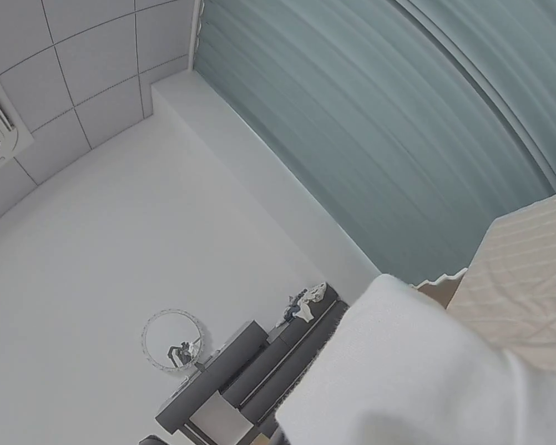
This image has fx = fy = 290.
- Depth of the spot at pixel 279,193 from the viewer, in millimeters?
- 2426 mm
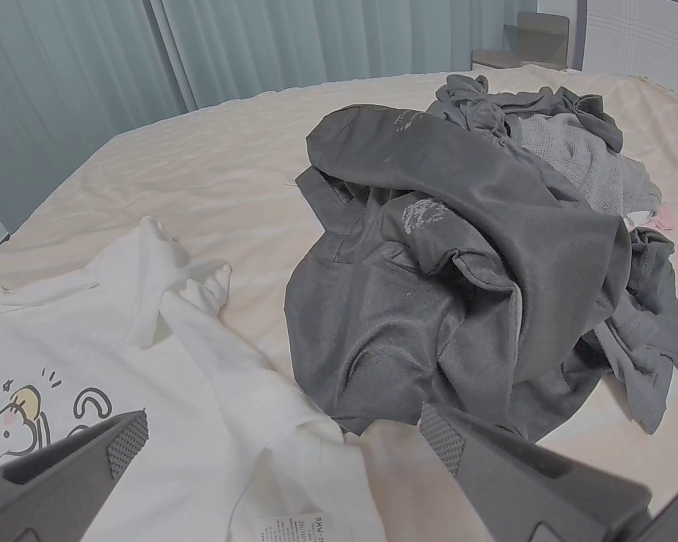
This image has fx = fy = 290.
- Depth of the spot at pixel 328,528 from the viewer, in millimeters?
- 125 mm
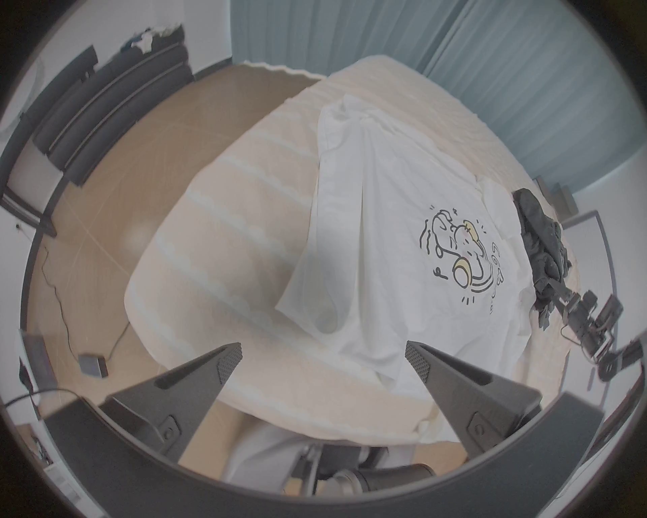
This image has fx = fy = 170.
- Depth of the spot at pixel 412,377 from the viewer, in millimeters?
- 187 mm
